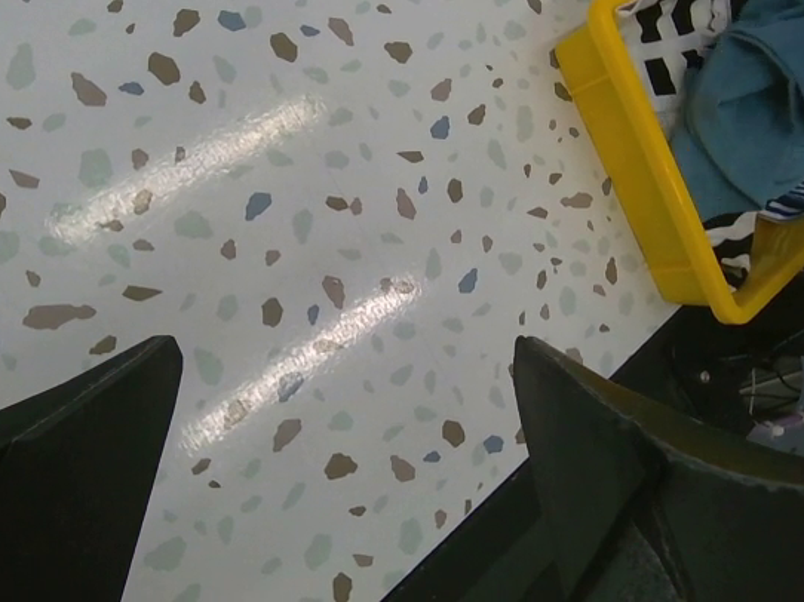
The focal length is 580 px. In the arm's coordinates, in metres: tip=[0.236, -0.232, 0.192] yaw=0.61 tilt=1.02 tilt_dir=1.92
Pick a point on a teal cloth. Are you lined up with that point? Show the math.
Teal cloth: at (760, 126)
Going straight down, the gripper lands at: (224, 335)
Gap right in the image ≈ 0.384 m
Gap up in the image ≈ 0.156 m
Image right, in the arm's axes = (cos(yaw), sin(yaw)) = (cos(0.61), sin(0.61)) = (0.820, 0.573)
Image up, in the arm's axes = (-sin(yaw), cos(yaw)) = (-0.573, 0.820)
Move = gap right × image right + gap up × image up = 0.384 × (0.820, 0.573) + 0.156 × (-0.573, 0.820) = (0.225, 0.348) m
New position = tip + move = (0.236, -0.232) + (0.225, 0.348) = (0.461, 0.116) m
Distance to move = √(0.225² + 0.348²) = 0.414 m
Lined up (within 0.02 m)? 0.414 ≥ 0.02, so no
